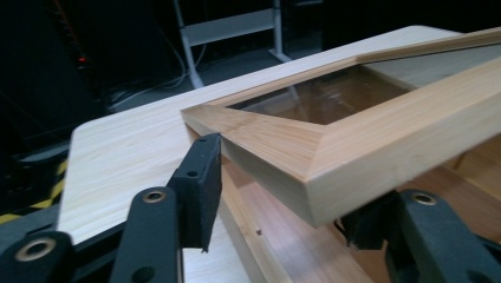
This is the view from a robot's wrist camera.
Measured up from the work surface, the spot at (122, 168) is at zero centimetres.
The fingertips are thirteen centimetres off the work surface.
